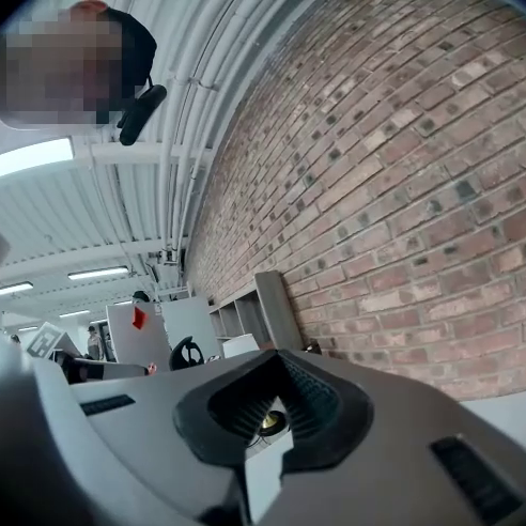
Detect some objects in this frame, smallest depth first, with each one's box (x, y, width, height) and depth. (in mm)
1. wooden shelf: [210, 272, 93, 78], 892 mm
2. red paper: [133, 307, 13, 22], 1134 mm
3. white partition panel: [160, 296, 60, 63], 1511 mm

